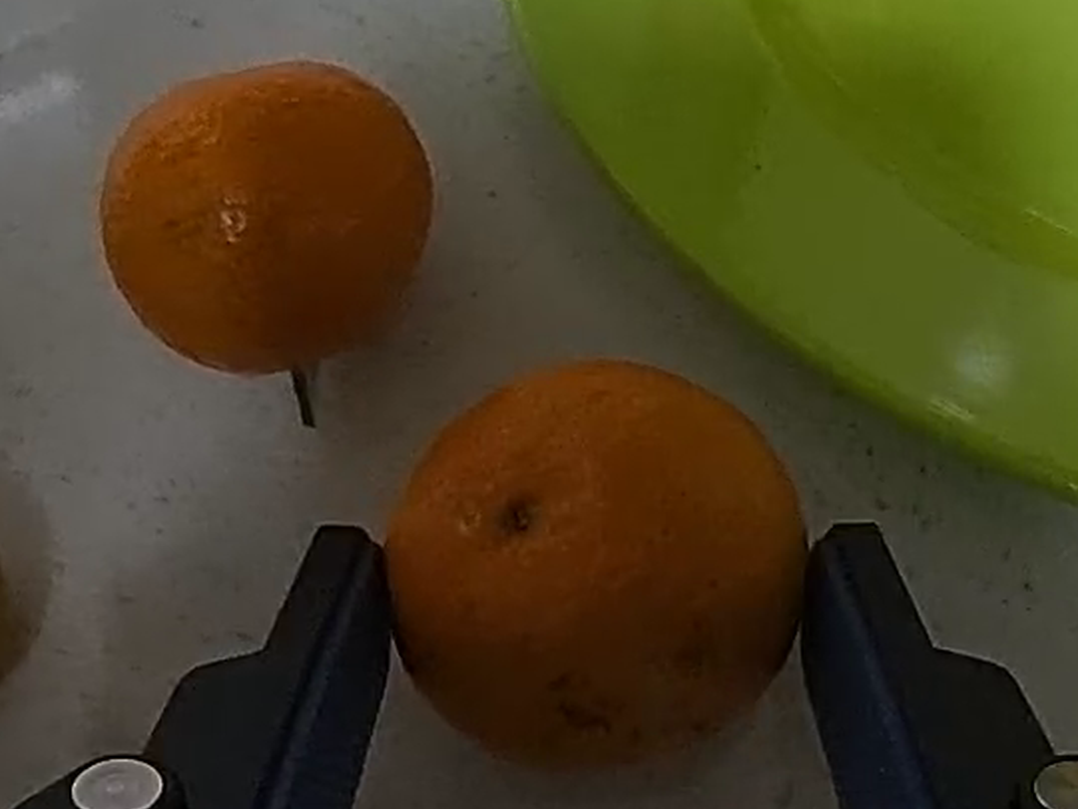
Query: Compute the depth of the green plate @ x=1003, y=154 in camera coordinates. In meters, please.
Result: The depth is 0.164 m.
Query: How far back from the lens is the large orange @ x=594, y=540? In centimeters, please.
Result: About 10.4 cm from the camera.
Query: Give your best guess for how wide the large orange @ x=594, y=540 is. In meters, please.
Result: That'd be about 0.038 m.
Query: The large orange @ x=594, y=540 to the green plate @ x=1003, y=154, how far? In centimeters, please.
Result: Just about 9.1 cm.
